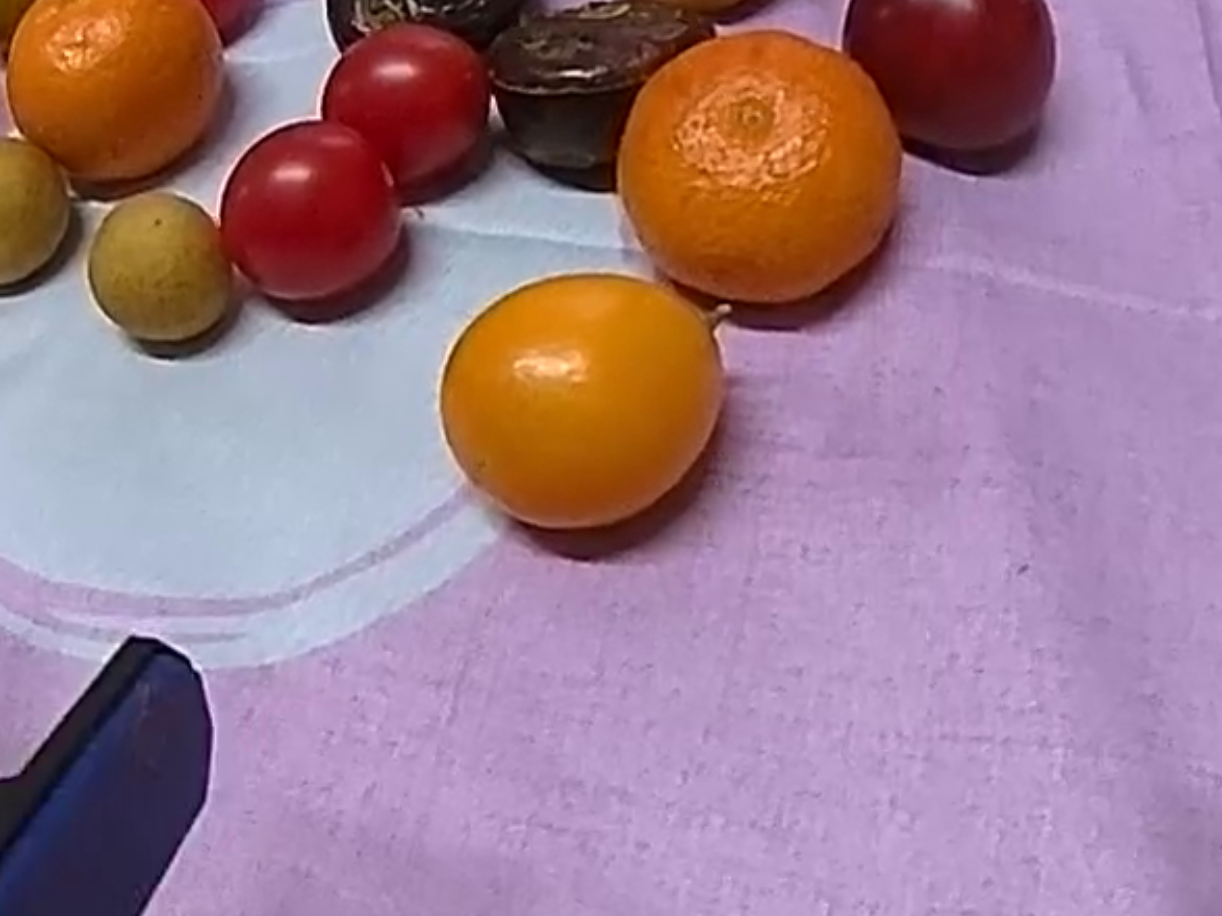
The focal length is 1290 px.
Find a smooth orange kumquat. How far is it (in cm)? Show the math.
Position in the image: (579, 400)
Endpoints: (438, 402), (723, 402)
Span in pixels = 723 − 438 = 285 px
Physical span ≈ 3.9 cm
Distance = focal length × physical span ÷ span in pixels = 1290 × 3.9 ÷ 285 = 17.7 cm
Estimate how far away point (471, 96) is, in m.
0.22
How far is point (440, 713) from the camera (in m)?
0.16
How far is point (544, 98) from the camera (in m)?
0.22
